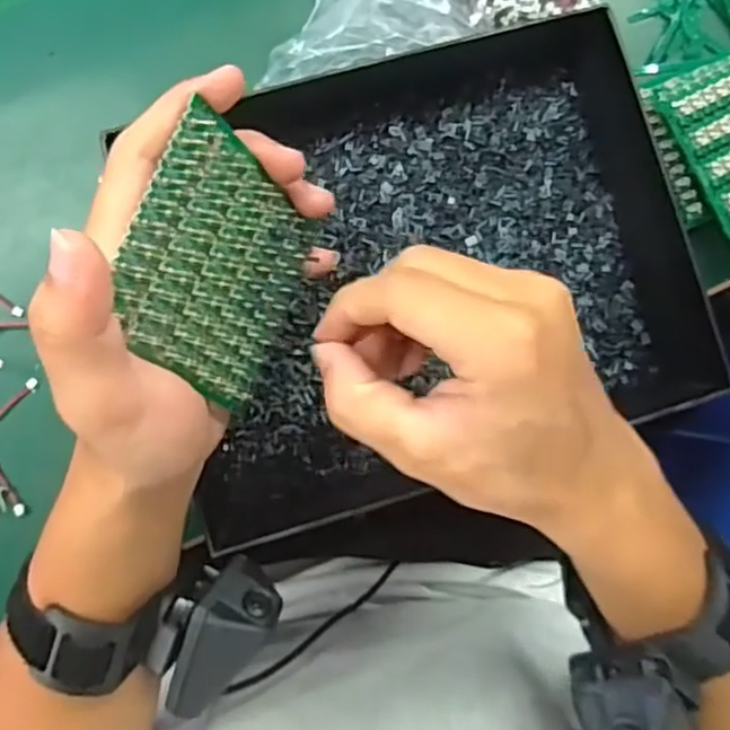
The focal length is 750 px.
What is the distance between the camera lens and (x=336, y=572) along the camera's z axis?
1.898ft

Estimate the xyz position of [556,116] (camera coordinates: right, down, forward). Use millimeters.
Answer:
(97, -126, 366)

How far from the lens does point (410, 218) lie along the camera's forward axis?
1.185ft

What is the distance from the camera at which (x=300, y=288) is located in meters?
0.294

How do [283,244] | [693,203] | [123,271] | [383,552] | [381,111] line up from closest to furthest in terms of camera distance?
[123,271], [283,244], [381,111], [693,203], [383,552]

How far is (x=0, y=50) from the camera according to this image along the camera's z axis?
1.218 feet

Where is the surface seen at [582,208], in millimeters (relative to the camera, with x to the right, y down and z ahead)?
(110, -80, 371)

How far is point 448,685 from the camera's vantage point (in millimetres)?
400

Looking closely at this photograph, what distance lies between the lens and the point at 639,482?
27.0cm

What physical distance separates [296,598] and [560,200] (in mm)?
338

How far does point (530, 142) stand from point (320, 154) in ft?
0.347

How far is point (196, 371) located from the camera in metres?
0.257

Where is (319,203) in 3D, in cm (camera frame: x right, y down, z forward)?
(-1.7, -6.3, 28.2)

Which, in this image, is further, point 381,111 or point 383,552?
point 383,552

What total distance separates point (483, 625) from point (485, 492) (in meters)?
0.258

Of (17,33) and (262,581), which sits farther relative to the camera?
(17,33)

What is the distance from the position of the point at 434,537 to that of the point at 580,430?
0.371 m

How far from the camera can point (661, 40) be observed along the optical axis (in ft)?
1.337

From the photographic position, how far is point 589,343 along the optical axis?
1.239 ft

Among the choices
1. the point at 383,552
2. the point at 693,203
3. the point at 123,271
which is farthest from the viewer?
the point at 383,552

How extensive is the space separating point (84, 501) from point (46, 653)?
0.065m

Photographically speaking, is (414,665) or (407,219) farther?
(414,665)
